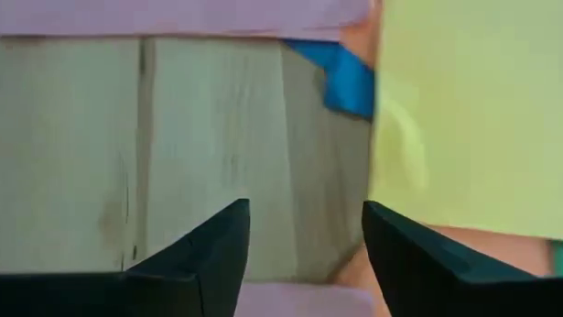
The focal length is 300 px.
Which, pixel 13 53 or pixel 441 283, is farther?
pixel 13 53

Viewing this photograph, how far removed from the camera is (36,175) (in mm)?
165

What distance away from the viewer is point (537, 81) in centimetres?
16.4

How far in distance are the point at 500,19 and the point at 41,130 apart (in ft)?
0.893

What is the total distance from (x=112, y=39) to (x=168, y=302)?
184mm

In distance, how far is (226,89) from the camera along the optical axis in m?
0.171

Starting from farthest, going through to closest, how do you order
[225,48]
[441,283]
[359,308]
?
[225,48]
[359,308]
[441,283]

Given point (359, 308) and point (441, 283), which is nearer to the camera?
point (441, 283)

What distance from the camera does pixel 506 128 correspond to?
16.0cm

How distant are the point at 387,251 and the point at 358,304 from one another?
0.079 m

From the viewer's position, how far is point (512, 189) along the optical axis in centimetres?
15.5

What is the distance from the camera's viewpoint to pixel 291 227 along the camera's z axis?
15.7 cm

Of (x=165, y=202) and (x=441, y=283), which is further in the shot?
(x=165, y=202)

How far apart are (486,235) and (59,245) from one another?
22.5 centimetres

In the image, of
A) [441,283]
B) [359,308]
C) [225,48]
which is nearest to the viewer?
[441,283]

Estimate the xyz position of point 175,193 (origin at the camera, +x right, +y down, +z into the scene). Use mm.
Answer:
(-58, 19, 161)

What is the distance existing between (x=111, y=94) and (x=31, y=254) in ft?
0.318

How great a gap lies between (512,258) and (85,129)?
24.0 cm

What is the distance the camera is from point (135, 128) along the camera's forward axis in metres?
0.168

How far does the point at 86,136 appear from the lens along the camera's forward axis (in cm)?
16.8

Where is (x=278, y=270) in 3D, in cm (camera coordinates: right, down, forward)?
(-0.1, 5.8, 15.3)

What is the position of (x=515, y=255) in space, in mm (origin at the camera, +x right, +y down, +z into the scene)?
(119, 49, 149)

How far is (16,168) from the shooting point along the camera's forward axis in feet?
0.545
